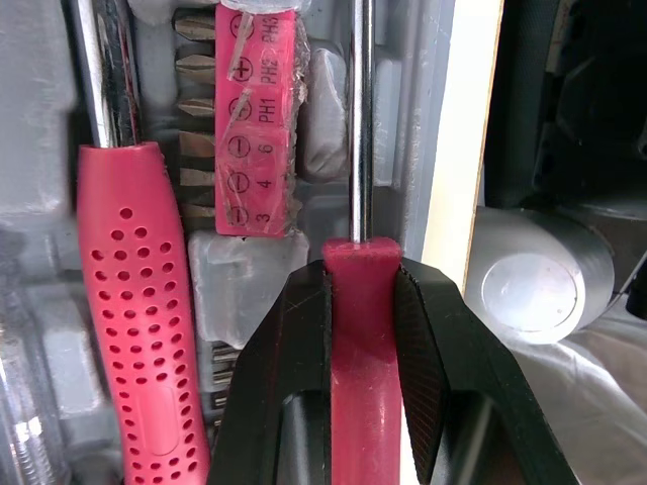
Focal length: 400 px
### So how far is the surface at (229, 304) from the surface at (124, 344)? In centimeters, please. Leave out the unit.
2.6

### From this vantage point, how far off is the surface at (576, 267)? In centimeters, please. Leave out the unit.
24.6

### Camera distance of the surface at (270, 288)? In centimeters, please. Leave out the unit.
10.3

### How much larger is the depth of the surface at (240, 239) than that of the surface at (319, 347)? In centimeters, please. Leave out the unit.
3.2

